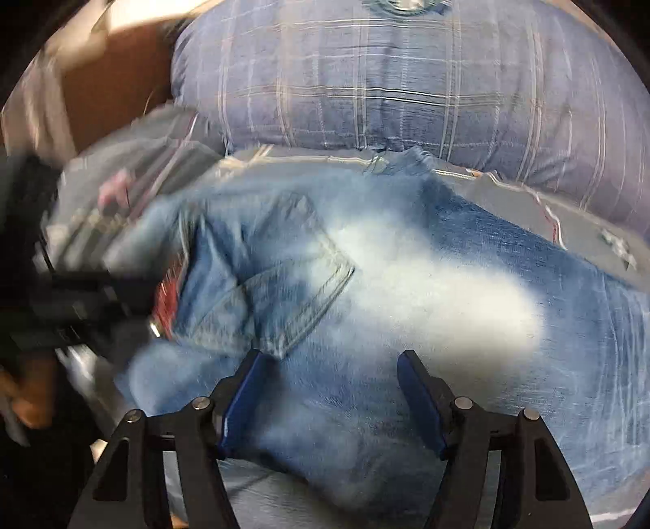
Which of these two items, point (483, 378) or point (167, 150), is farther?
point (167, 150)

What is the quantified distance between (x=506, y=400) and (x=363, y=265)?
115 millimetres

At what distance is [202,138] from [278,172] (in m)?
0.243

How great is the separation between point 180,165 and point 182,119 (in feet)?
0.548

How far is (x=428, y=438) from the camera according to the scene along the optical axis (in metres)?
0.069

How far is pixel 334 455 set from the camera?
0.093 meters

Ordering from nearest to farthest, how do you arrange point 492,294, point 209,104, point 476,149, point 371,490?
point 371,490 < point 492,294 < point 476,149 < point 209,104

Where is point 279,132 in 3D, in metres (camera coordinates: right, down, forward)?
(-0.094, -0.294, 0.412)

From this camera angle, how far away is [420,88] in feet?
0.936

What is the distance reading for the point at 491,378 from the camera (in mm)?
107

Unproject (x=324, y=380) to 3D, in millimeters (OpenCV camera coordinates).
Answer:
(-2, 45, 113)

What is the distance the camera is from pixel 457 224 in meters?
0.173

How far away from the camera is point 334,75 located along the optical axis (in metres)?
0.315

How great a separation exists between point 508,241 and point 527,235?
27mm

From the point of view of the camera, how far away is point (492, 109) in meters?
0.256

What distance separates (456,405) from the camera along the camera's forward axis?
70 mm

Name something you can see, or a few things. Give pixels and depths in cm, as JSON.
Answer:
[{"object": "jeans", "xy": [406, 284], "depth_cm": 14.2}]

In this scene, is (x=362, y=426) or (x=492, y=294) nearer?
(x=362, y=426)
